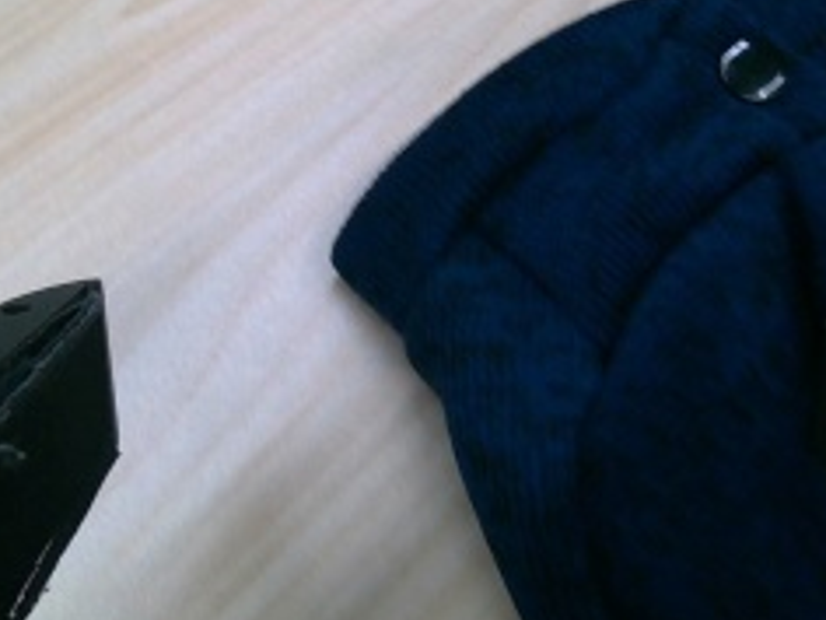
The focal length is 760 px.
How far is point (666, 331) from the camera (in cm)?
10.4
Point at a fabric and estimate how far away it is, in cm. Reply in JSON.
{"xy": [701, 380], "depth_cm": 10.2}
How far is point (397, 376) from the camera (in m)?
0.139
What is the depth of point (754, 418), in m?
0.100
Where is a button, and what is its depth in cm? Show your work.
Position in the image: (754, 68)
Edges: (730, 46), (777, 93)
Apparent size = sqrt((777 - 730)**2 + (93 - 46)**2) = 66 px
Real size ~ 1.2 cm
Depth = focal length * real size / apparent size = 760 * 1.2 / 66 = 13.8 cm
